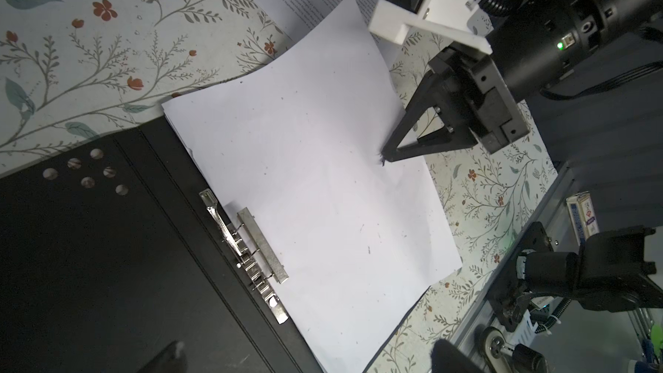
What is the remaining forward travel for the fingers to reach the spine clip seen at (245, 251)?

125 mm

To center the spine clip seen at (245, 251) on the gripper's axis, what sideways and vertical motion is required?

54 mm left / 42 mm down

